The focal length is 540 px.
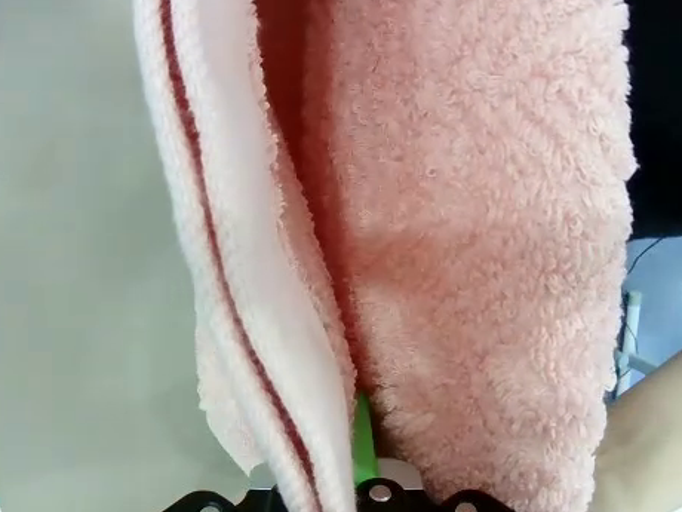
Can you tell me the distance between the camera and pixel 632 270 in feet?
5.975

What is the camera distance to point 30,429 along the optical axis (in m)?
0.451

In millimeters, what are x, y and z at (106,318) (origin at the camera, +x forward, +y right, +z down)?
(462, -218, 56)

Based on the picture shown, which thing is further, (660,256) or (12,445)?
(660,256)

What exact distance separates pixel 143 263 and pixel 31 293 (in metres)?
0.112

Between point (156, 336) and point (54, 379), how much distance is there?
0.113m

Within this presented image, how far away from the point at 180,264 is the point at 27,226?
5.86 inches

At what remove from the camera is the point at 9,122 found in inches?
16.08

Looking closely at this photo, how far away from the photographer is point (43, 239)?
0.434 meters

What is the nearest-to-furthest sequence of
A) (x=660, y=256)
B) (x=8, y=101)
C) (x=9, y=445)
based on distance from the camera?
(x=8, y=101) < (x=9, y=445) < (x=660, y=256)

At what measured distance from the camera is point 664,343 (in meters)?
1.950

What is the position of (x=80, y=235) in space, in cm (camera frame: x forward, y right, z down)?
(44.4, -23.4, -2.1)

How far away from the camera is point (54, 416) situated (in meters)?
0.457

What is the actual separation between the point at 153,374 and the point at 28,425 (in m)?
0.144

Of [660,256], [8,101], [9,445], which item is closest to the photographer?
[8,101]

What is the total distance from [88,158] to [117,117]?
0.146 feet

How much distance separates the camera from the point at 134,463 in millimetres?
489

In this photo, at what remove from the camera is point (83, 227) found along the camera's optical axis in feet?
1.457

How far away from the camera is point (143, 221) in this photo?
1.508 ft

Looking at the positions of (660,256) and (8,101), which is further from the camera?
(660,256)

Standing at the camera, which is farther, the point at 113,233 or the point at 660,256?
the point at 660,256

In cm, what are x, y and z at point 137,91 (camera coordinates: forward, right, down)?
(44.0, -18.0, -14.9)

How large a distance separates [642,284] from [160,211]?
193.1 centimetres
